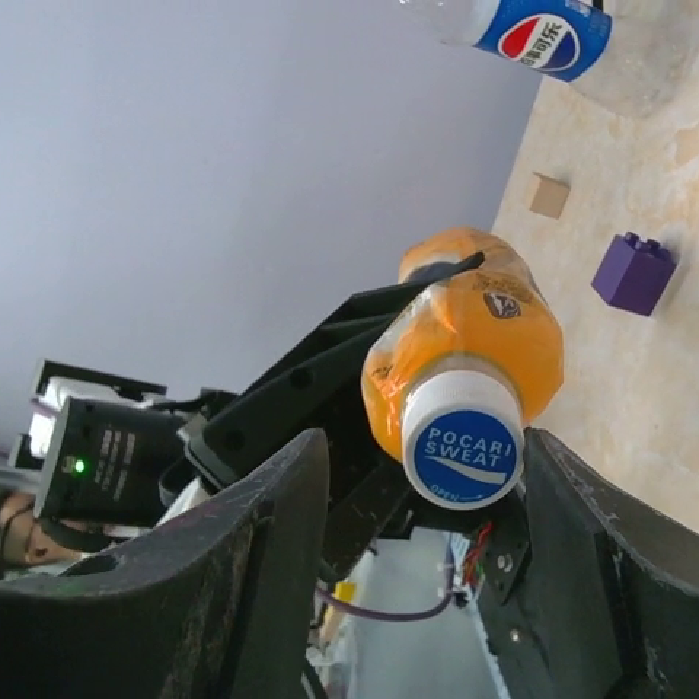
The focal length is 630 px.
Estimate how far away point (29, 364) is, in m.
0.726
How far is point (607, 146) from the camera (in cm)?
51.1
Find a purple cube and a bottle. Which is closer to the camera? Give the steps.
Purple cube: pixel (635, 270), depth ≈ 38.9 cm
Bottle: pixel (463, 367), depth ≈ 16.6 cm
Compare the depths: 16.6 < 38.9
Closer: bottle
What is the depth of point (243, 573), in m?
0.080
